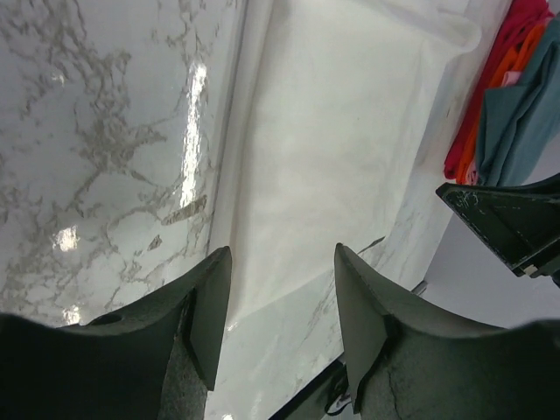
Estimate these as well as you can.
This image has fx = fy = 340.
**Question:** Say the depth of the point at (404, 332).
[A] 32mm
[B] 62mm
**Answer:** B

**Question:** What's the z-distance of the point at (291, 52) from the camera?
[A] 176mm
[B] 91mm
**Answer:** A

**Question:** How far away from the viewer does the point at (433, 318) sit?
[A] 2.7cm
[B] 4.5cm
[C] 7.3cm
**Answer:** C

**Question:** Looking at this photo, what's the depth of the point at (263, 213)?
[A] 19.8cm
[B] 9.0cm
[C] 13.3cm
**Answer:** A

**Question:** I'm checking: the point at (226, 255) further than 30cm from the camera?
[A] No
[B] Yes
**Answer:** A

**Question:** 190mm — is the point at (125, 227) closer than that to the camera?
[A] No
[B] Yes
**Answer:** B

